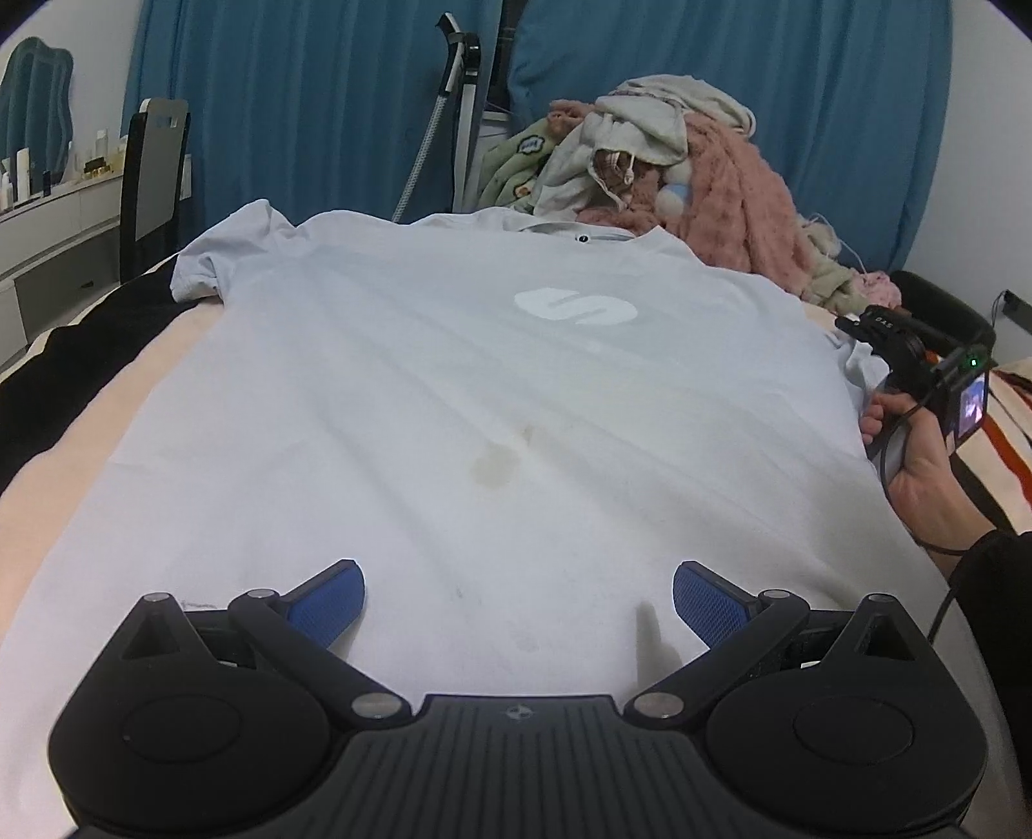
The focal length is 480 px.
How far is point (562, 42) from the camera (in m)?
1.120
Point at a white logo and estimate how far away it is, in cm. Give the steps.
Position in the image: (549, 304)
Endpoints: (514, 298), (636, 316)
Size in pixels = √((636 - 514)² + (316 - 298)²) = 123 px
Actual size ≈ 10.1 cm
Distance = focal length × actual size / size in pixels = 480 × 10.1 / 123 = 39.4 cm
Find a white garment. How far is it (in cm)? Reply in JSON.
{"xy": [517, 426], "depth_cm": 25.3}
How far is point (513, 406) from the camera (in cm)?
26.7
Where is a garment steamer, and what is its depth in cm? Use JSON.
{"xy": [464, 44], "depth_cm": 97.9}
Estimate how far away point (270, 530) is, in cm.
17.7
